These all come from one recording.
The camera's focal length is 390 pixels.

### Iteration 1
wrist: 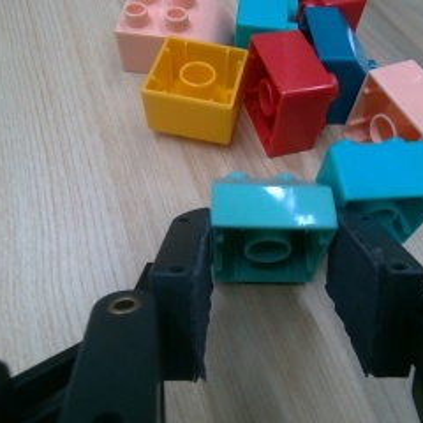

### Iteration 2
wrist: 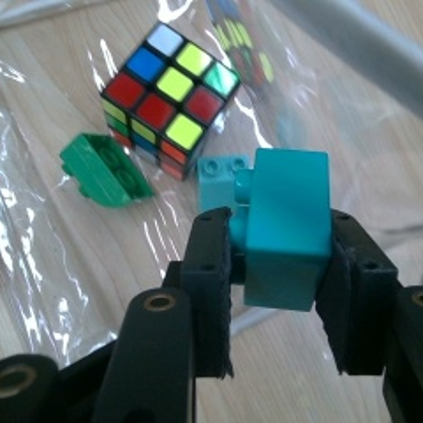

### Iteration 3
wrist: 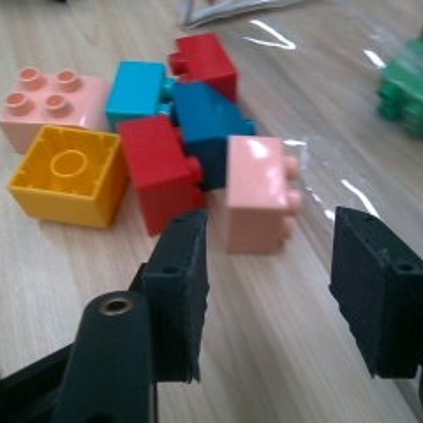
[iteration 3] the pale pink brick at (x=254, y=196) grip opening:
2.4 cm.
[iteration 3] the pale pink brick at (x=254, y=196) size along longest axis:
4.2 cm.
